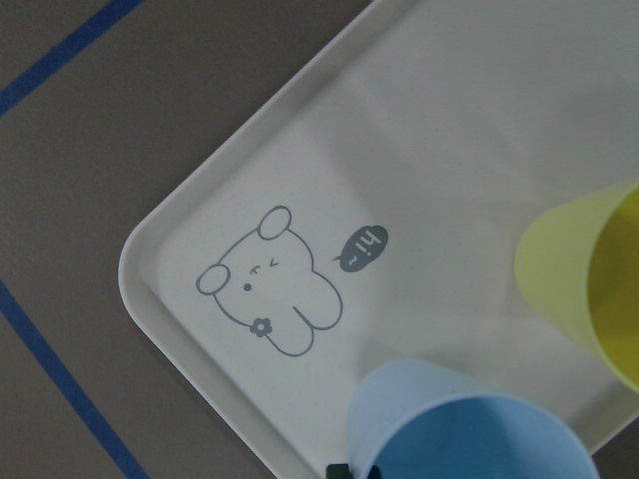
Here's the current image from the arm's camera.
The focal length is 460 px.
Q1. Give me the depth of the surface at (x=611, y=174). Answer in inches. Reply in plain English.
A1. Depth: 9.3 inches.

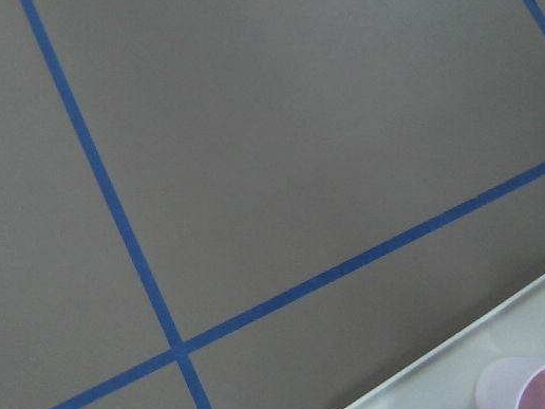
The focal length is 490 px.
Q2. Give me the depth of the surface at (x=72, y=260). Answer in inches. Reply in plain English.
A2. Depth: 15.3 inches.

